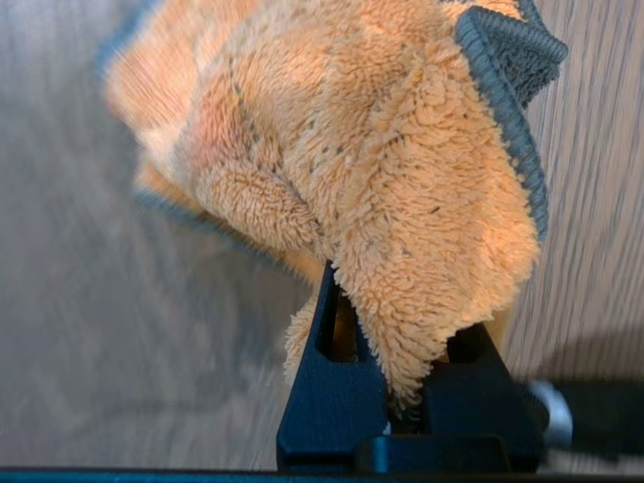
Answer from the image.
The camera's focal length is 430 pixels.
estimated 3D distance, the spot at pixel (203, 441) to the spot at pixel (40, 94) ... 179 millimeters
which nearer the spot at pixel (621, 223) or the spot at pixel (40, 94) ... The spot at pixel (40, 94)
the spot at pixel (600, 448) depth value ... 203 millimeters
dist the spot at pixel (600, 448) to the spot at pixel (621, 223) ... 113 millimeters
distance camera to the spot at pixel (204, 422) ... 225 millimeters
the spot at pixel (203, 441) distance from viewpoint ... 230 millimeters
